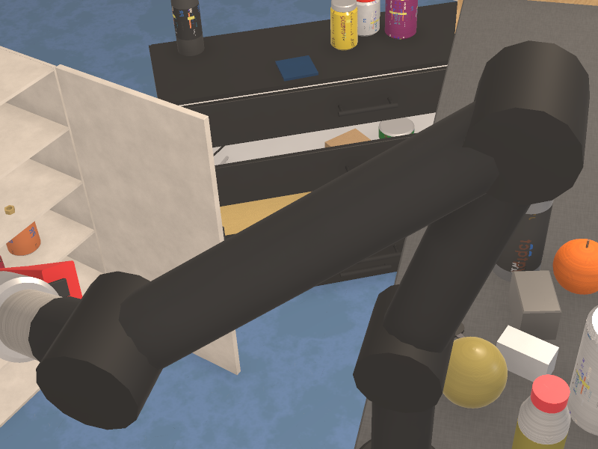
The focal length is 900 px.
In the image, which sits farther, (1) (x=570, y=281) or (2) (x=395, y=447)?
(1) (x=570, y=281)

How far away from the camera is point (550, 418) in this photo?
0.741 meters

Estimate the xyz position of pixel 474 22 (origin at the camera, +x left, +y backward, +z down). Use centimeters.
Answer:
(-28.0, -143.2, -32.1)

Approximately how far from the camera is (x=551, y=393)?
73.6 centimetres

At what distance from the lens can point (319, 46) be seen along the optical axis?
2025 millimetres

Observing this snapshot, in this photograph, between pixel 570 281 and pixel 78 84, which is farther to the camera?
pixel 78 84

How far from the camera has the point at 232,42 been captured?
205.3cm

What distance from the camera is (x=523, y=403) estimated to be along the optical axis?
766 millimetres

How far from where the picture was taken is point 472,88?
1.290 m

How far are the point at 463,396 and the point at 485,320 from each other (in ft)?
0.462

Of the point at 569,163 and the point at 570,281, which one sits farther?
the point at 570,281

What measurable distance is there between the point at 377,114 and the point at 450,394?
122.2 cm

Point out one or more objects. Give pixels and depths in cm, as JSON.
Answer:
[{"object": "bottle", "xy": [544, 415], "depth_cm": 74.1}, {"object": "block", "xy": [527, 354], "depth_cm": 87.5}, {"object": "ball", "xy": [475, 373], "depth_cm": 82.7}]

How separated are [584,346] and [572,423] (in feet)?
0.325

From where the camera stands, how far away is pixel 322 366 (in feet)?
6.972

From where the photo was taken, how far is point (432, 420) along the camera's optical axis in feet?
2.348

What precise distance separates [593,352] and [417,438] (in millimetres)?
188

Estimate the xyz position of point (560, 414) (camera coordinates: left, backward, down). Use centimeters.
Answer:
(-21.7, -74.2, 15.7)
